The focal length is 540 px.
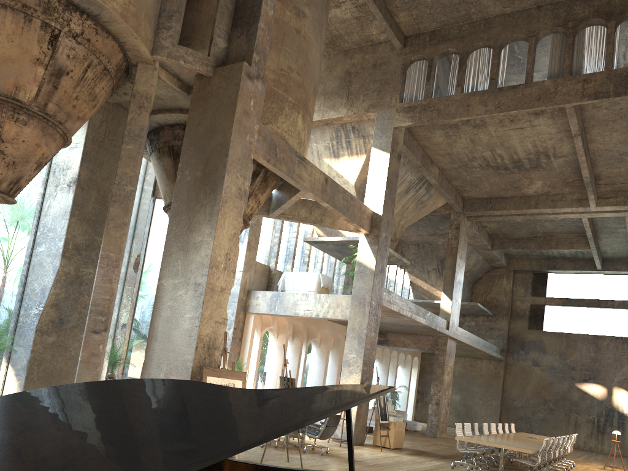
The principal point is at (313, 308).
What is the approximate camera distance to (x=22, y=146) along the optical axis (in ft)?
26.6

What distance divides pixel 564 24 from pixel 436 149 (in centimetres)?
508

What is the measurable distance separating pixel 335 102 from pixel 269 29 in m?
7.37

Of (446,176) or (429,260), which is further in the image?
(429,260)

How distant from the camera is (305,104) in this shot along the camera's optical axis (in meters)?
12.0

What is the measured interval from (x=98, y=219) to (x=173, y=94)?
2820 millimetres

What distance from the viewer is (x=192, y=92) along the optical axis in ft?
30.4

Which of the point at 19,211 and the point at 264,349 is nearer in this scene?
the point at 19,211

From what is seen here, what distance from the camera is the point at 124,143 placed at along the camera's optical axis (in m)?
8.77

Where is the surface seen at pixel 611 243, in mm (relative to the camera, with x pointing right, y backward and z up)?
(13325, -24169, 2897)

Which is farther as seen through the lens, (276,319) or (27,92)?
(276,319)

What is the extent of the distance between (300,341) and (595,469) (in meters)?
10.4

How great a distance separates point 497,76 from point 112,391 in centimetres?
1463

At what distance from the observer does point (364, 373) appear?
14357 mm

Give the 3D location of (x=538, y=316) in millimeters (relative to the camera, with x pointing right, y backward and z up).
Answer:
(11693, -28116, -405)

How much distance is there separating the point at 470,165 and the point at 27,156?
46.3 ft

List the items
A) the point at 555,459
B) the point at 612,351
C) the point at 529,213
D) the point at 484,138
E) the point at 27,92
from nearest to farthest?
1. the point at 27,92
2. the point at 555,459
3. the point at 484,138
4. the point at 529,213
5. the point at 612,351

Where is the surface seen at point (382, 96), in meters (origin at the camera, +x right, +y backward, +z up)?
(1.98, -15.45, 6.07)

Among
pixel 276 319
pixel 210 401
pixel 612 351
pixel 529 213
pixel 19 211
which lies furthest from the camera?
pixel 19 211

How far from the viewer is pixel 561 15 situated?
13186 mm

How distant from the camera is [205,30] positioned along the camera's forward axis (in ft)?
35.6

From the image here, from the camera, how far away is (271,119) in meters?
11.1

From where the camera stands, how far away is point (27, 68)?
303 inches
